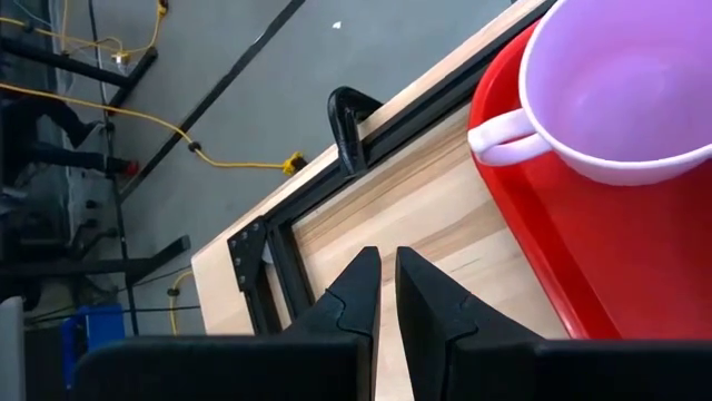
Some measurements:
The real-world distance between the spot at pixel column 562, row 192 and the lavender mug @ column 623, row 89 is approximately seven centimetres.
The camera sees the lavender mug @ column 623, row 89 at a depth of twenty-one centimetres.
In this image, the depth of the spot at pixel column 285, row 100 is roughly one hundred sixty-eight centimetres.
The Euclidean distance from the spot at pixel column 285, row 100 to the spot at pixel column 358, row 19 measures forty-nine centimetres.
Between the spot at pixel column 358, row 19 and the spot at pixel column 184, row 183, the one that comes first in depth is the spot at pixel column 358, row 19.
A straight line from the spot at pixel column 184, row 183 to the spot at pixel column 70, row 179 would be two hundred six centimetres long.
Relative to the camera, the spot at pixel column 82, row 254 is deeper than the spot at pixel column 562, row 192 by two hundred seventy-five centimetres.
